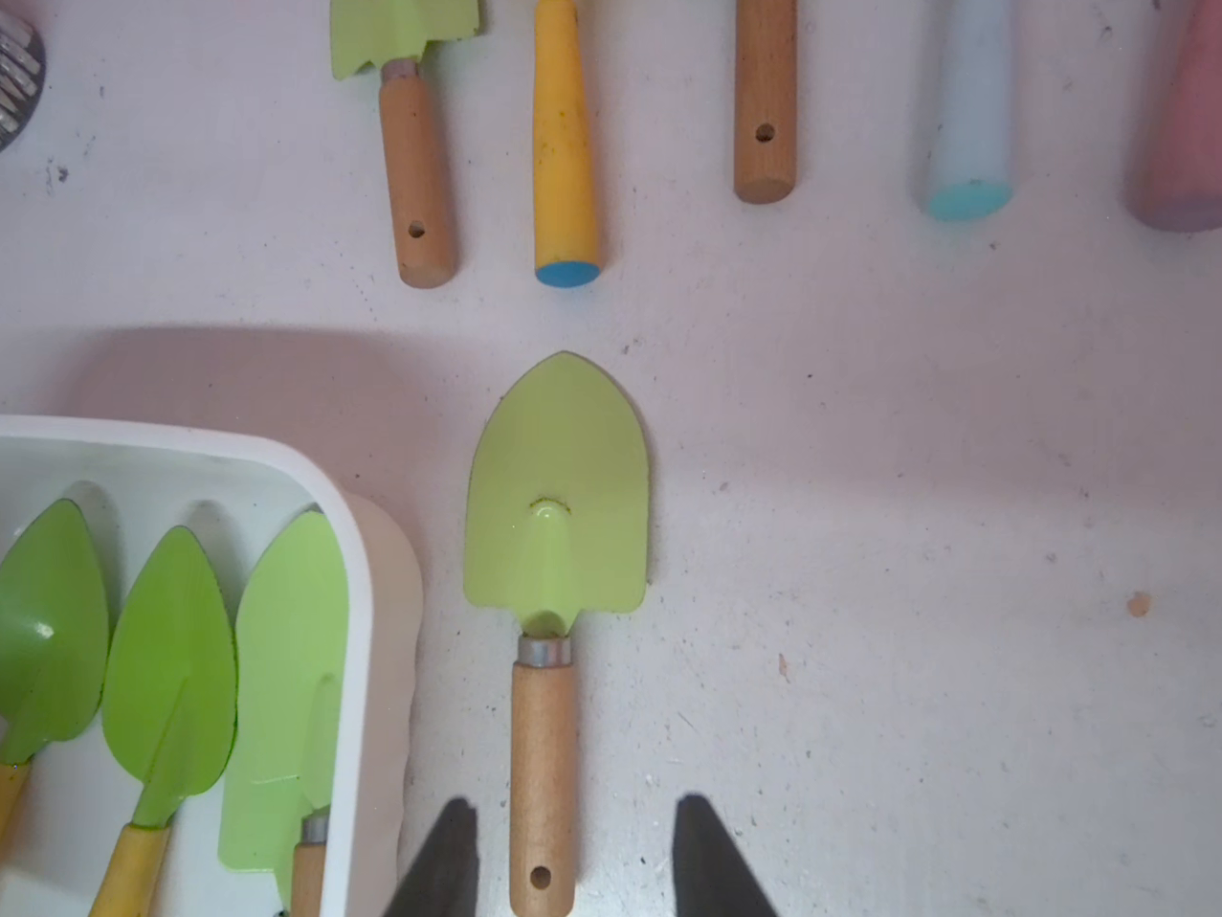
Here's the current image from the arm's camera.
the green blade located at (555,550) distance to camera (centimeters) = 24
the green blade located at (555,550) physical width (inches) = 3
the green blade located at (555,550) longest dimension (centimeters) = 10
